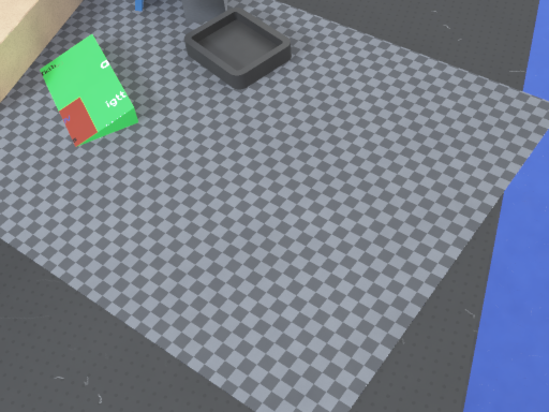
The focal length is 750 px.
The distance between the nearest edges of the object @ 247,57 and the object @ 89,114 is 2.8 inches.
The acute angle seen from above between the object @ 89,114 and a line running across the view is 63 degrees.
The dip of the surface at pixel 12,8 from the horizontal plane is 0 degrees.
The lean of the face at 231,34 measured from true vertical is 90 degrees.
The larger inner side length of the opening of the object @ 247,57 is 2.8 inches.
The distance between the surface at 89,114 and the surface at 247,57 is 5.9 inches.
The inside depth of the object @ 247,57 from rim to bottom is 0.4 inches.
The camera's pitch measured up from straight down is 40 degrees.
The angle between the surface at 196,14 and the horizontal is 90 degrees.
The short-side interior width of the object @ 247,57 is 2.2 inches.
